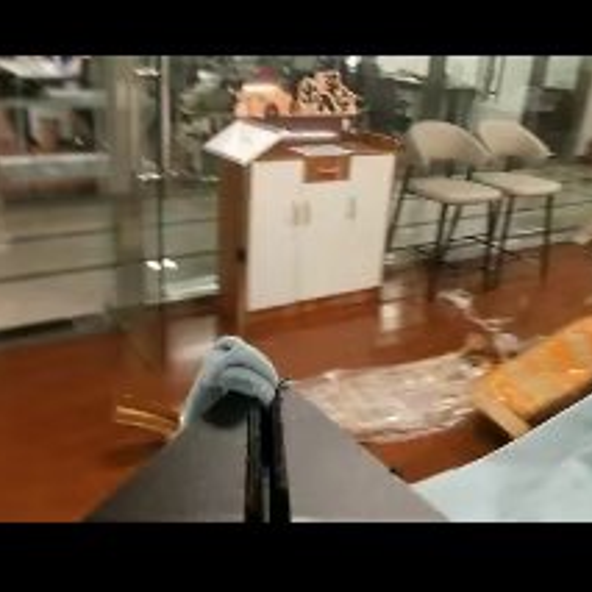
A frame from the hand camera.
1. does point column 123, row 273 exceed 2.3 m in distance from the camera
No.
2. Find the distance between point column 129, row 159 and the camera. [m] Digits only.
1.67
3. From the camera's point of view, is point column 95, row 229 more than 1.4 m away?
Yes.
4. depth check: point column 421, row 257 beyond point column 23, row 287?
Yes.
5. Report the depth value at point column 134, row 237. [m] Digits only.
1.74
